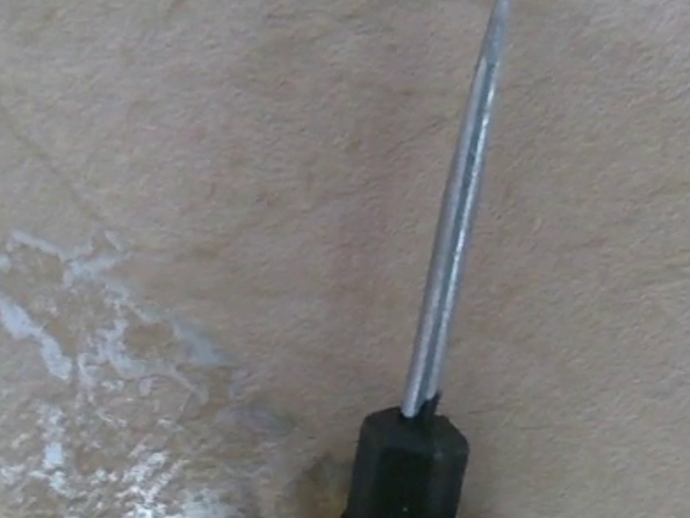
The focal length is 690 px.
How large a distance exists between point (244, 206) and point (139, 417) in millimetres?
32

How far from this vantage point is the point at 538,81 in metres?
0.085

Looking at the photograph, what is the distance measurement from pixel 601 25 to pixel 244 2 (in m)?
0.043

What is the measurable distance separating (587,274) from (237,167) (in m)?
0.046

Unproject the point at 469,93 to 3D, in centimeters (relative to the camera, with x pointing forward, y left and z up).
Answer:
(8.5, -1.5, 2.0)

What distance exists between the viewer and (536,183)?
0.086 metres

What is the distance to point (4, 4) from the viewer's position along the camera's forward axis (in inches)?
3.38

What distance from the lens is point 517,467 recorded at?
0.091 m

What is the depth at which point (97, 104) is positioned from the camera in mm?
87

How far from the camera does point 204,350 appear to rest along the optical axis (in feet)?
0.296

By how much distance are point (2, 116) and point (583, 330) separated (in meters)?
0.078

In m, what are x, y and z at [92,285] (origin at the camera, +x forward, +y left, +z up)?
(0.090, 0.033, -0.004)

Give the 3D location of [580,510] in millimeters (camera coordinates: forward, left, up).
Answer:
(91, -33, -35)

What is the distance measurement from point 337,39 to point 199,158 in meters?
0.022

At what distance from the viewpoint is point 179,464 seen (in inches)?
3.63

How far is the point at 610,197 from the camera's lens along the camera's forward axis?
86mm

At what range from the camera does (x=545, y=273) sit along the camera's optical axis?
3.45 inches
